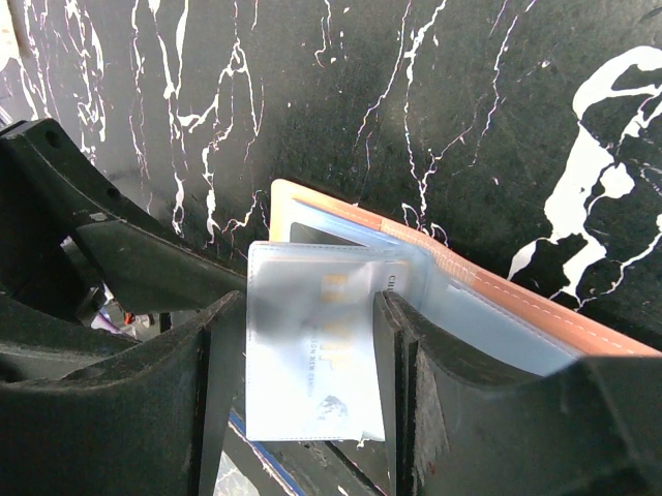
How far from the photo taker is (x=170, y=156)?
0.247 meters

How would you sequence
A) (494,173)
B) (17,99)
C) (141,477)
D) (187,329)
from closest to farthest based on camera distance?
(141,477) < (187,329) < (494,173) < (17,99)

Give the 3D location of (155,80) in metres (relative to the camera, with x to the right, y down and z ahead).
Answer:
(-0.101, -0.099, 0.232)

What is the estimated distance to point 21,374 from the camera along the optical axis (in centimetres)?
13.7

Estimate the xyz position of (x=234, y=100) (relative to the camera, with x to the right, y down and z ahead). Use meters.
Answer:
(-0.046, -0.072, 0.193)

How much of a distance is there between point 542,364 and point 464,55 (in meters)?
0.094

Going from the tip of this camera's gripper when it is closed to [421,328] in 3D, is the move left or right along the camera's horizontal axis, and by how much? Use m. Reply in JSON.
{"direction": "right", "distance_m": 0.031}

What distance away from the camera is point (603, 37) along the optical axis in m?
0.097

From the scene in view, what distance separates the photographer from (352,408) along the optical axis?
0.544ft

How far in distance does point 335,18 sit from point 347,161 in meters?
0.051

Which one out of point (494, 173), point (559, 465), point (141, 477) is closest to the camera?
point (559, 465)

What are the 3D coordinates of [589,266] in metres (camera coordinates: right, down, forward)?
(0.073, 0.004, 0.114)

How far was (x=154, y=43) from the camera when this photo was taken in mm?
222

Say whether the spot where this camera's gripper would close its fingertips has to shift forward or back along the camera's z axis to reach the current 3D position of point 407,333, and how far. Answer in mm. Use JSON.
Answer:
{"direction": "back", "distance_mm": 50}

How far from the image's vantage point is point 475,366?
0.076 metres

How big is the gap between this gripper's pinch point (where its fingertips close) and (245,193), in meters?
0.084

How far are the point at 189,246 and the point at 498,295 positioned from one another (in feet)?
0.453

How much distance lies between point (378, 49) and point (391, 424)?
11.8cm

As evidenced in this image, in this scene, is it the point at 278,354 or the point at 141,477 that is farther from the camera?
the point at 278,354

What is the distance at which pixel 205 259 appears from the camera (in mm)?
192

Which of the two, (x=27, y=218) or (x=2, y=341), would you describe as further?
(x=27, y=218)

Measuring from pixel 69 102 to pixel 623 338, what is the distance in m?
0.391

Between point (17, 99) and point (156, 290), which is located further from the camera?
point (17, 99)

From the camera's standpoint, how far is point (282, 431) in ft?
0.563

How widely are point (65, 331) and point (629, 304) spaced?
17.2 cm

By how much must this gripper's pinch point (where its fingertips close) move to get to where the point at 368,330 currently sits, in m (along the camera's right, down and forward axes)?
(0.022, 0.013, 0.003)

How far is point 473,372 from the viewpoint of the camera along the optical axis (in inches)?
2.83
